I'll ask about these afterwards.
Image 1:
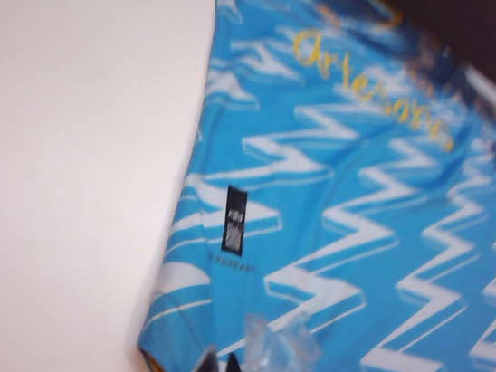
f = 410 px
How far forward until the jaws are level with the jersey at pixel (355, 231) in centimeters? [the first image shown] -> about 23.5 centimeters
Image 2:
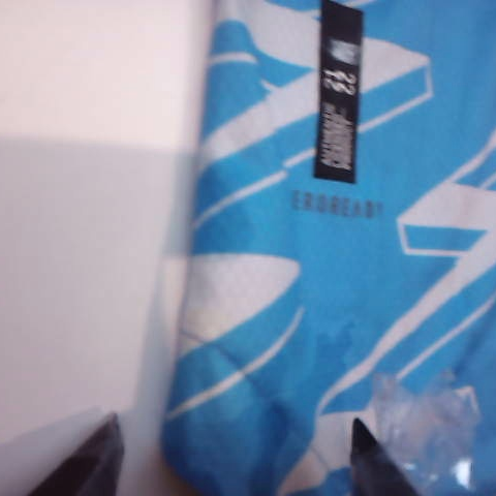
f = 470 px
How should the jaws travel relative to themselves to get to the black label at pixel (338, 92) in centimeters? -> right 2.6 centimeters, up 5.3 centimeters, forward 7.6 centimeters
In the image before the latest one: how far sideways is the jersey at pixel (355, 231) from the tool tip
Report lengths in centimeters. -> right 8.7 centimeters
